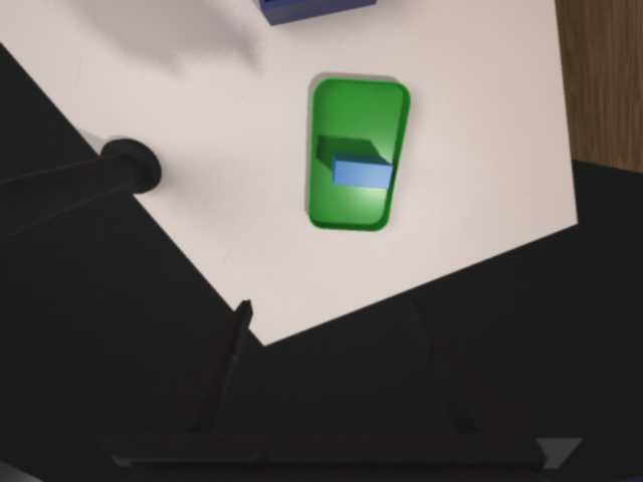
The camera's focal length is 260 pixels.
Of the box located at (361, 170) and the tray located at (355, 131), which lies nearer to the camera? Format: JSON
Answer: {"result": "box"}
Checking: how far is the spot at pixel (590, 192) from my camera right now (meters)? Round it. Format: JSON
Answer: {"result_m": 1.40}
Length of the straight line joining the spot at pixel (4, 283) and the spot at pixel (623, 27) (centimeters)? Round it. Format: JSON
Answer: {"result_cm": 295}
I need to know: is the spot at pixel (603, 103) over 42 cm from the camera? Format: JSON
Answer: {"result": true}
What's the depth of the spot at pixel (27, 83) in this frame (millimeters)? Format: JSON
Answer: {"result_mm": 1196}
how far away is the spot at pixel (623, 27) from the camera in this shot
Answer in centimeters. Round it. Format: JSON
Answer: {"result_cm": 45}
